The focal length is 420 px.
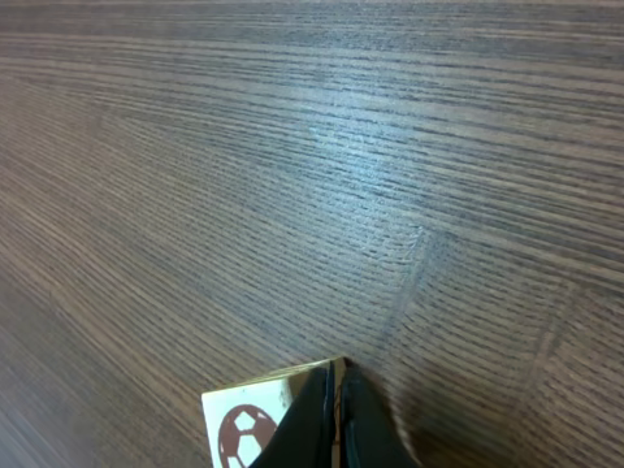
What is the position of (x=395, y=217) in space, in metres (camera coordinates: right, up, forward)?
(0.024, 0.005, 0.120)

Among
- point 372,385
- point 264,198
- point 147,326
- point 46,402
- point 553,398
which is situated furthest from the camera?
point 46,402

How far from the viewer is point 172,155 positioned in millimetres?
173

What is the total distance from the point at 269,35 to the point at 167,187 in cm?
7.1

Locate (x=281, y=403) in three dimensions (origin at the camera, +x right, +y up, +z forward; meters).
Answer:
(-0.007, -0.040, 0.099)

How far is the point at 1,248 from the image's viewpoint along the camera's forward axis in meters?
0.242

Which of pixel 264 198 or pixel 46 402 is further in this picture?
pixel 46 402

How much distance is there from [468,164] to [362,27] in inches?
2.23

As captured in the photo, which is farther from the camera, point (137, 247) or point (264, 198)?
point (137, 247)

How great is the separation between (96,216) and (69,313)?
0.158 feet

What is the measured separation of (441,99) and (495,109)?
0.050 ft

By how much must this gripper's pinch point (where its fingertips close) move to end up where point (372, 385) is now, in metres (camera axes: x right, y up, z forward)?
(0.012, -0.009, 0.025)

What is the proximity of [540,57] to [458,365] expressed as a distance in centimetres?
8.1

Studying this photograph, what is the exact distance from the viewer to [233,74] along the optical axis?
0.158 m

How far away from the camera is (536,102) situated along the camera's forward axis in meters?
0.102

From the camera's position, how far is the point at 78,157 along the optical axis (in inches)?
8.21

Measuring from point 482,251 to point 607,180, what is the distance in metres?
0.032

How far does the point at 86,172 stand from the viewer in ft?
0.670

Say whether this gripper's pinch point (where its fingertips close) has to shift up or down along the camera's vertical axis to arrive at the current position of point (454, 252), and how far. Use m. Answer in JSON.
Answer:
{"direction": "up", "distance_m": 0.030}

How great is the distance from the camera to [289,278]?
13.8cm

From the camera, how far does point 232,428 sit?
10.6 cm

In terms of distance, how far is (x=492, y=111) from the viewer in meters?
0.107

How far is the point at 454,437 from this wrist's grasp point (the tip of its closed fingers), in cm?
3.8

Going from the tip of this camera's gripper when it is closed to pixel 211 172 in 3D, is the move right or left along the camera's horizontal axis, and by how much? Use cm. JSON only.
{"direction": "left", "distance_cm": 4.3}

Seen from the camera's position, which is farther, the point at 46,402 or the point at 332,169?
the point at 46,402

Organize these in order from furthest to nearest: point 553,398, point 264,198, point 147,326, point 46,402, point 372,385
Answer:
point 46,402 > point 147,326 > point 264,198 > point 372,385 > point 553,398

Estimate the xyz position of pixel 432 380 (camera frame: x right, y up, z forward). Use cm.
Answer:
(3.2, -3.9, 11.1)
